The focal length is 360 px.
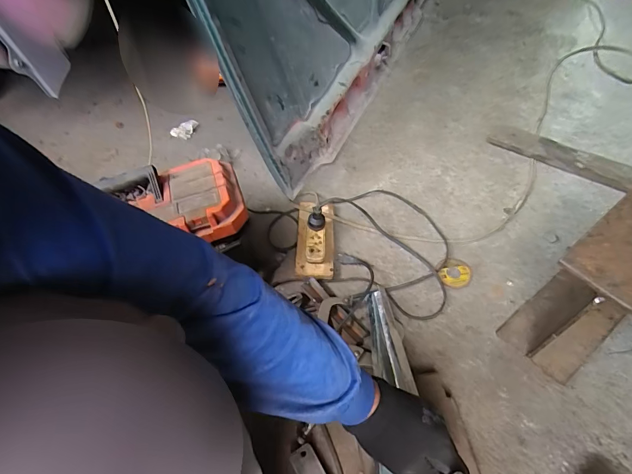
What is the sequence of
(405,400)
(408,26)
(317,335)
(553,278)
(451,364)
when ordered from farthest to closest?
(408,26) > (553,278) > (451,364) > (405,400) > (317,335)

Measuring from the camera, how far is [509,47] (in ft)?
4.10

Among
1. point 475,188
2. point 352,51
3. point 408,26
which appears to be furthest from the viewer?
point 408,26

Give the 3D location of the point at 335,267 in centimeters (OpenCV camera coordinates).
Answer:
(4.3, 6.6, 77.0)

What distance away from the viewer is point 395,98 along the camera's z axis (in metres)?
1.10

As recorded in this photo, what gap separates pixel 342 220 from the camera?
32.49 inches

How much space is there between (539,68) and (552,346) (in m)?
0.94

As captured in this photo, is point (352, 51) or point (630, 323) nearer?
point (630, 323)

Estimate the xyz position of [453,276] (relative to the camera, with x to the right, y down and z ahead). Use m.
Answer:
(0.282, 0.082, 0.730)

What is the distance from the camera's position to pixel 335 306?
0.69 metres

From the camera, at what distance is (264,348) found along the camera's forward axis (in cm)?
33.1

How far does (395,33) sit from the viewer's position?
1259 mm

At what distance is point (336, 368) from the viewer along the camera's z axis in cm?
37.7

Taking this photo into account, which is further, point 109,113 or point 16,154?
point 109,113

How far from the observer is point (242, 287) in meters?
0.32

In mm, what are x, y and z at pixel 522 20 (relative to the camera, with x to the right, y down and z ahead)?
(770, -807, 1328)

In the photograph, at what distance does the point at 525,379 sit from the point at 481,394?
3.18 inches

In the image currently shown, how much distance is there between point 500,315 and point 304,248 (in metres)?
0.41

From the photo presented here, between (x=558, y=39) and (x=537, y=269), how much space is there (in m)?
1.00

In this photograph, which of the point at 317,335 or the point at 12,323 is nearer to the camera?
the point at 12,323

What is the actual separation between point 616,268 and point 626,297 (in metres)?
0.04

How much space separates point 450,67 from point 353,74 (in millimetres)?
388

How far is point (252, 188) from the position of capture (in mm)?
922
